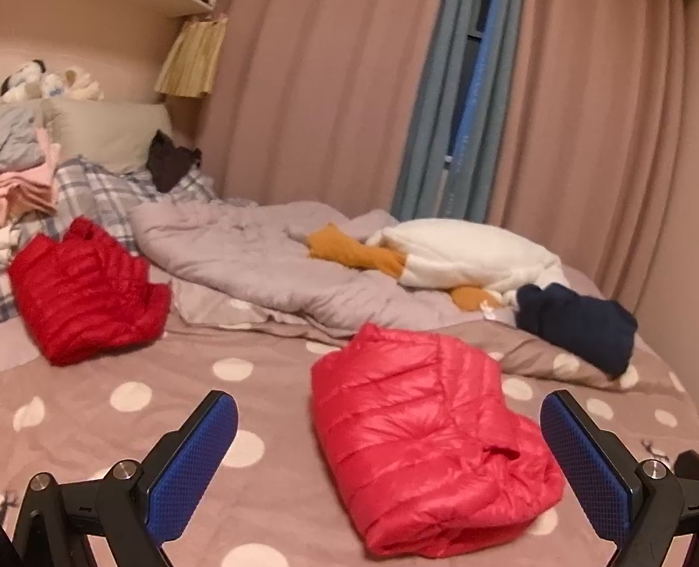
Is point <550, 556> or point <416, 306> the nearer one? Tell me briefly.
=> Point <550, 556> is closest.
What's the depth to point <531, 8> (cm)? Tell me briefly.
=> Point <531, 8> sits about 100.9 centimeters away.
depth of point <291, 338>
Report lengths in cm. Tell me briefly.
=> 66.3 centimeters from the camera.
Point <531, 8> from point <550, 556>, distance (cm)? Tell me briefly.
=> Around 170.2 centimeters, point to point.
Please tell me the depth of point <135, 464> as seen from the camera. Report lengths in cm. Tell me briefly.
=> Looks like 6.8 centimeters.
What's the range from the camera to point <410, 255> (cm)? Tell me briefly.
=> Maybe 82.7 centimeters.
